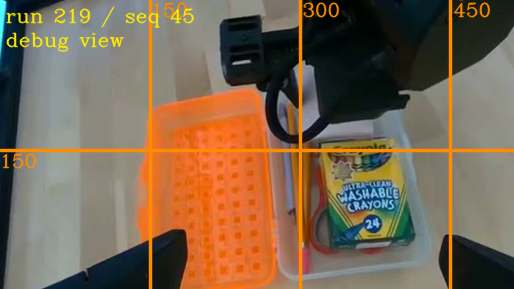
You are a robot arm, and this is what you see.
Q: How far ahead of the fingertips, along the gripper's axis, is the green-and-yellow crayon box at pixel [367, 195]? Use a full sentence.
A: Depth-wise, along the approach, the green-and-yellow crayon box at pixel [367, 195] lies in front of the fingers by 19.2 cm.
